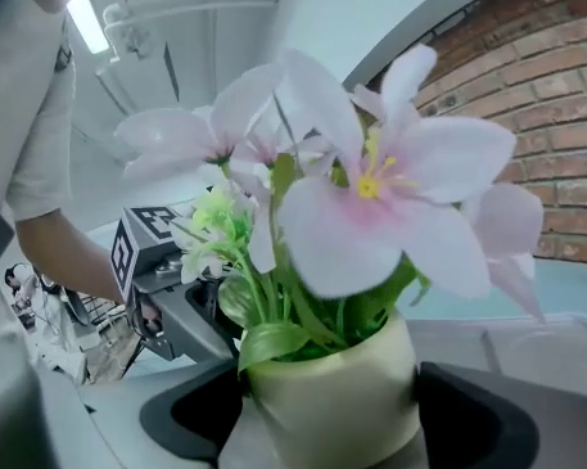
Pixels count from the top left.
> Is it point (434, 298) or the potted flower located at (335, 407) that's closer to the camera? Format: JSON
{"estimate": "potted flower located at (335, 407)"}
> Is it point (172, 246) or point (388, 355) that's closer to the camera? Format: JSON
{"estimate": "point (388, 355)"}
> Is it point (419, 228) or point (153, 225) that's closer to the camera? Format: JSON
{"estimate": "point (419, 228)"}
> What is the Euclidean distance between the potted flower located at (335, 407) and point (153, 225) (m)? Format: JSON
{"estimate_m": 0.204}
